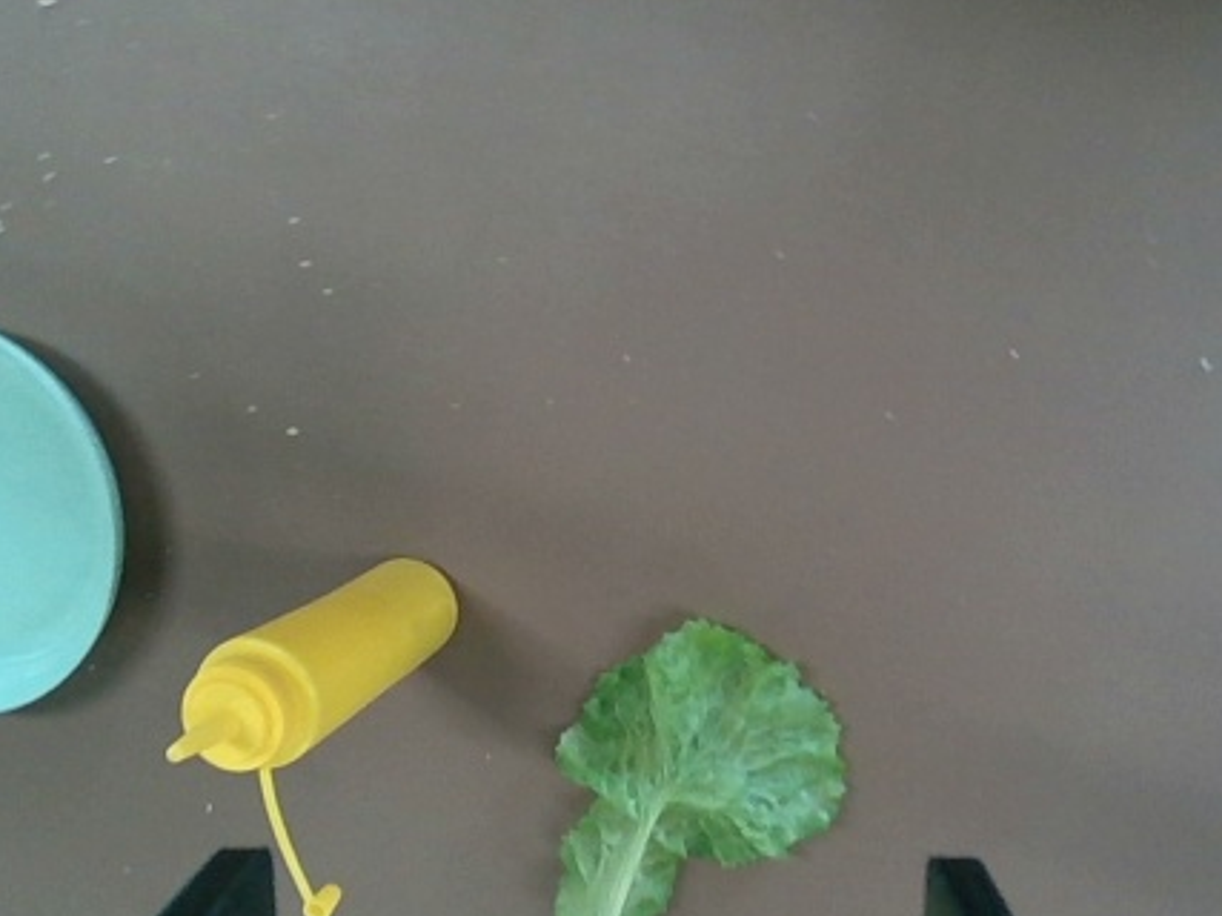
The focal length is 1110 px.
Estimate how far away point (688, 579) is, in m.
0.485
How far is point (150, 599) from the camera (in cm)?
54.3
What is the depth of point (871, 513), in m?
0.464
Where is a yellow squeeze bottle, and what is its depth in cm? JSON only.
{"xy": [319, 659], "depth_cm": 39.6}
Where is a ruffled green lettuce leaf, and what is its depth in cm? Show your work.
Position in the image: (691, 774)
Edge pixels: (561, 869), (804, 683)
Apparent span = √((804 - 561)² + (869 - 683)²) = 306 px
Actual span ≈ 13.9 cm
Distance = focal length × actual span / apparent span = 1110 × 13.9 / 306 = 50.4 cm
